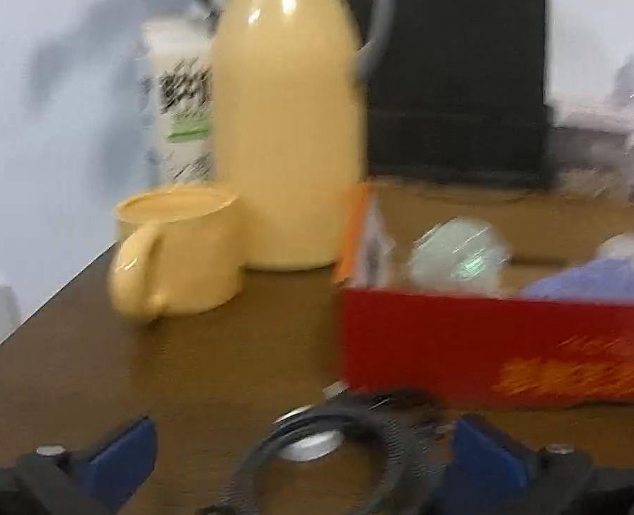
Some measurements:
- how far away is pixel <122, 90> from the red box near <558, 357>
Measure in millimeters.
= 657
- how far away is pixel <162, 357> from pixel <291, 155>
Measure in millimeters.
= 193
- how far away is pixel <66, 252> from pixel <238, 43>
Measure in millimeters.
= 536
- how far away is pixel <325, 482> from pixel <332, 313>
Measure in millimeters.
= 169
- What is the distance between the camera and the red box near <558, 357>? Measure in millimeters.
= 249
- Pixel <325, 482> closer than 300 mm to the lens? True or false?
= True
